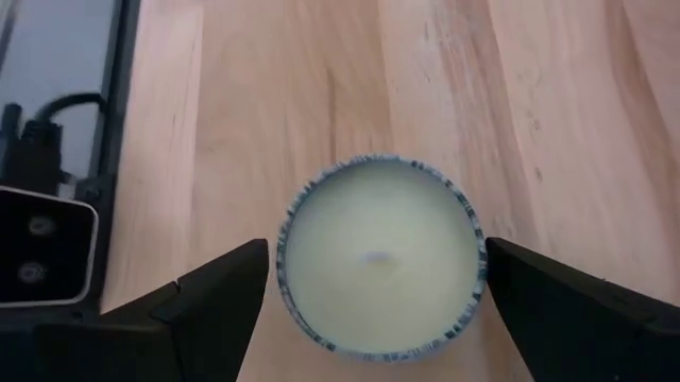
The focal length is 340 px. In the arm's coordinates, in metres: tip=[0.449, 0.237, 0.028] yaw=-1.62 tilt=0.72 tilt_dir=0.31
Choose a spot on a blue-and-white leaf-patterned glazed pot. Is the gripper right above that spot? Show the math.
Blue-and-white leaf-patterned glazed pot: at (378, 255)
Where the gripper would land: (374, 251)
Error right in the picture ≈ 0.002 m
Error up in the picture ≈ -0.001 m
Picture right, in the arm's axes = (cos(yaw), sin(yaw)) = (cos(-1.62), sin(-1.62)) = (-0.049, -0.999)
Picture up, in the arm's axes = (-sin(yaw), cos(yaw)) = (0.999, -0.049)
Move = error right × picture right + error up × picture up = 0.002 × (-0.049, -0.999) + (-0.001) × (0.999, -0.049) = (-0.001, -0.002) m
Goal = tip + move = (0.449, 0.237) + (-0.001, -0.002) = (0.448, 0.235) m
Distance to move = √((-0.001)² + (-0.002)²) = 0.002 m
Lined up (within 0.02 m)? 0.002 < 0.02, so yes
